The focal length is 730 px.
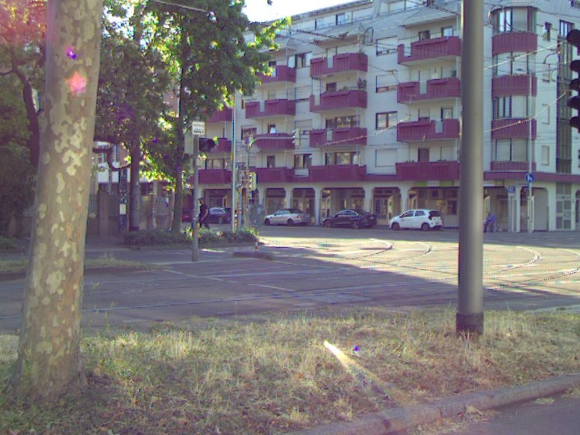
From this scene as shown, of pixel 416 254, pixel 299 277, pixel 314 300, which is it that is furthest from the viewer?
pixel 416 254

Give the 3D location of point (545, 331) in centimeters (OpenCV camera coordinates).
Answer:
(243, 105, 743)

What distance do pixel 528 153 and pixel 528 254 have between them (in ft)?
99.4

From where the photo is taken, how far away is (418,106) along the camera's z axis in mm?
55440

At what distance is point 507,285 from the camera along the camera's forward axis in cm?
1426

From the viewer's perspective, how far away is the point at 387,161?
57061 mm

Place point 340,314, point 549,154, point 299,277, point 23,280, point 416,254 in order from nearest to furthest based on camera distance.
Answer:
1. point 23,280
2. point 340,314
3. point 299,277
4. point 416,254
5. point 549,154

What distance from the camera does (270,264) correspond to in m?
17.4

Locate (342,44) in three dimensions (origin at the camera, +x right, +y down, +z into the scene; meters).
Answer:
(4.16, -13.43, 59.76)

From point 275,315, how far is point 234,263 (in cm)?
881

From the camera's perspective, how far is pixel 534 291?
43.5ft

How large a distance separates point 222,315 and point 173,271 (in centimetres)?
686

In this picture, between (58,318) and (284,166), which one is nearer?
(58,318)

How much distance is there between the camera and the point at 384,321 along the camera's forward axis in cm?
801

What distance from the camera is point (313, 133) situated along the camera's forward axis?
195 ft

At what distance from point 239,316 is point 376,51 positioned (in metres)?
51.1

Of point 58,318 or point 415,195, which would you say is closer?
point 58,318

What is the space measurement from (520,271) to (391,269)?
2864mm

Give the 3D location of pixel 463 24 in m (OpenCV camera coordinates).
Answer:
(1.68, -1.82, 7.40)

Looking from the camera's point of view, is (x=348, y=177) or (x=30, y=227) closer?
(x=30, y=227)

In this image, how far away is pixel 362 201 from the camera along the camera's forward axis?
5856 cm

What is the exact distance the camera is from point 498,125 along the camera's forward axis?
5061 cm

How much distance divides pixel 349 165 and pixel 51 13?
2115 inches
